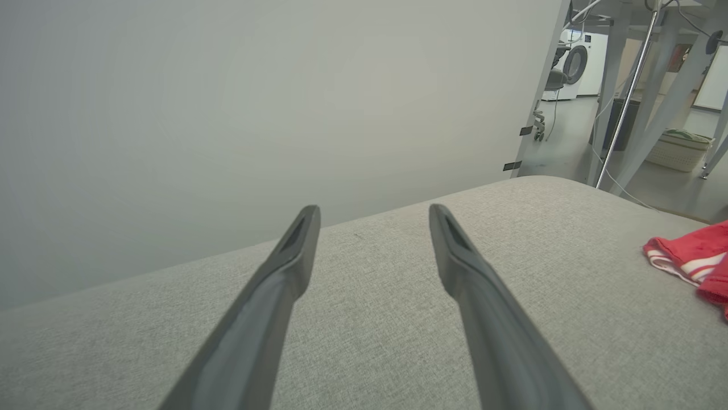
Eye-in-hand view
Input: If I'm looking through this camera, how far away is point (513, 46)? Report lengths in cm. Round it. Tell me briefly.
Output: In camera coordinates, point (513, 46) has a depth of 55 cm.
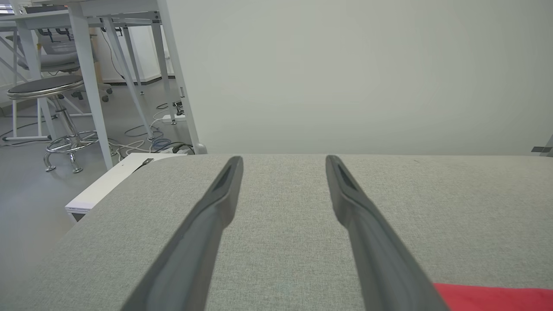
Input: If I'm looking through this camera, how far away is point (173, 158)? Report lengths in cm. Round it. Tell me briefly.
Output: In camera coordinates, point (173, 158) has a depth of 52 cm.
